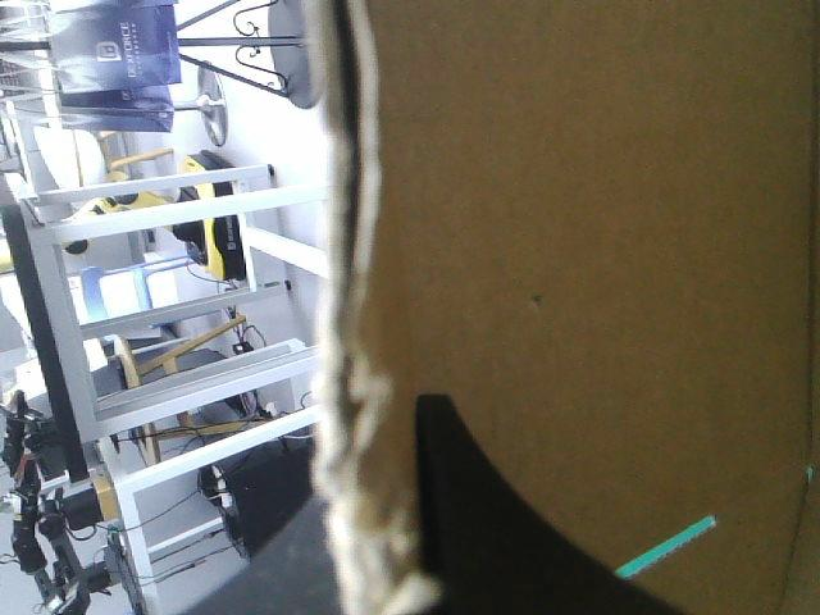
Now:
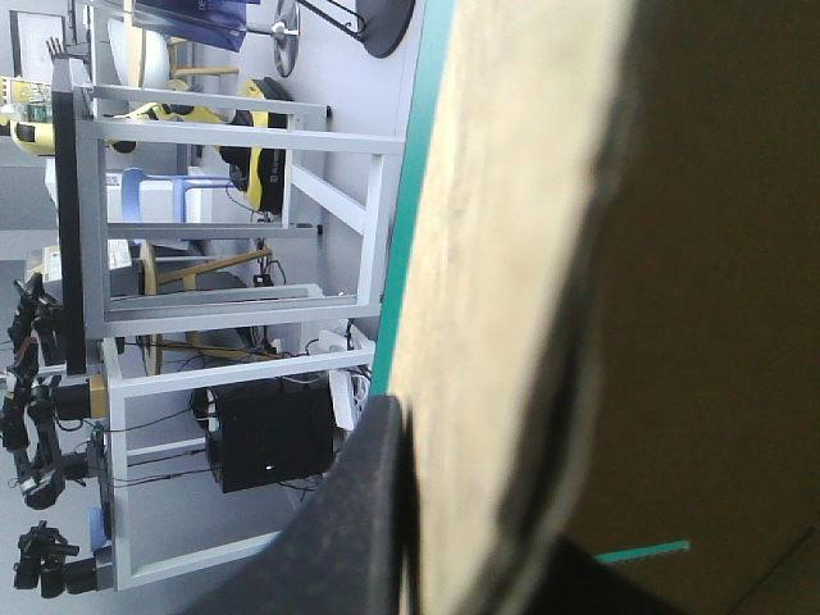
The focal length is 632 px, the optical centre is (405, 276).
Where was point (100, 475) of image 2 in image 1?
[125, 578]
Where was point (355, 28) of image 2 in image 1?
[278, 86]
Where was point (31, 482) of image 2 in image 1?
[57, 600]
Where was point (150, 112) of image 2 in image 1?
[96, 208]
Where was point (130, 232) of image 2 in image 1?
[100, 330]
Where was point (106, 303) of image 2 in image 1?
[94, 403]
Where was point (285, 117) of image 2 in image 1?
[229, 184]
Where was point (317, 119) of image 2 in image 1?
[261, 179]
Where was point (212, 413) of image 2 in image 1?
[222, 489]
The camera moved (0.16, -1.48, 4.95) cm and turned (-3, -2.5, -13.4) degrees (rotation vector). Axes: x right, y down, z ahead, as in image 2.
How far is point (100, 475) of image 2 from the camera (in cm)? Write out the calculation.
Same point in image 1: (125, 578)
Lens distortion: small
With the camera's turn undone = (125, 578) rotated by (3, 2.5, 13.4) degrees = (107, 467)
Parallax in y = 467 - 475 = -8 px, too small to triangulate
Depth by eye: about 226.5 cm
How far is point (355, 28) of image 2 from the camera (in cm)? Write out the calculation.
Same point in image 1: (278, 86)
Lens distortion: small
With the camera's turn undone = (278, 86) rotated by (3, 2.5, 13.4) degrees = (356, 29)
Parallax in x = 356 - 355 = 1 px, too small to triangulate
Depth by eye: about 271.1 cm
